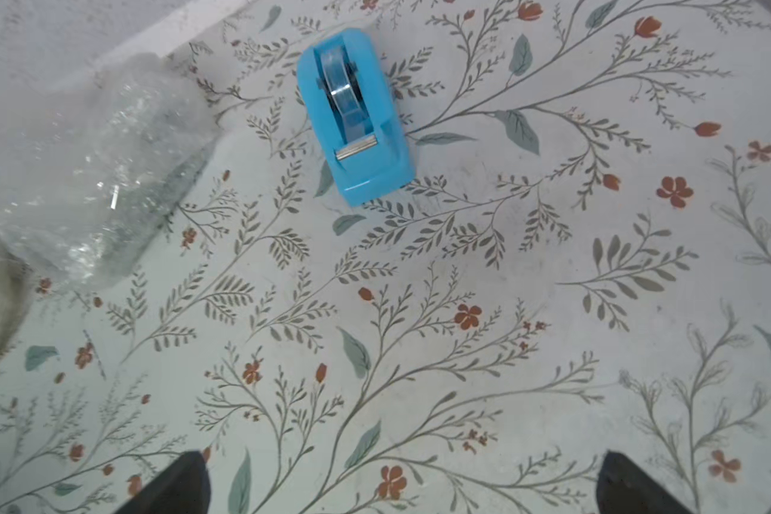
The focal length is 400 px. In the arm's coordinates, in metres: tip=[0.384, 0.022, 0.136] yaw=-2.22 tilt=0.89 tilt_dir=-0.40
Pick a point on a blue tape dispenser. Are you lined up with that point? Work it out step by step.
Blue tape dispenser: pixel (346, 96)
Where the gripper would land if lowered vertically: (476, 450)
Offset right in the picture ≈ -0.061 m
Offset up in the picture ≈ 0.182 m
Picture right, in the arm's axes = (cos(yaw), sin(yaw)) = (cos(-2.22), sin(-2.22)) = (-0.605, -0.797)
Picture up, in the arm's axes = (-sin(yaw), cos(yaw)) = (0.797, -0.605)
Move = offset right · picture right + offset up · picture up = -0.061 · (-0.605, -0.797) + 0.182 · (0.797, -0.605) = (0.182, -0.061) m
Target = tip + move = (0.384, 0.022) + (0.182, -0.061) = (0.566, -0.039) m
Length of the move = √(0.182² + (-0.061)²) = 0.192 m
Lined up (within 0.02 m)? 0.192 ≥ 0.02, so no
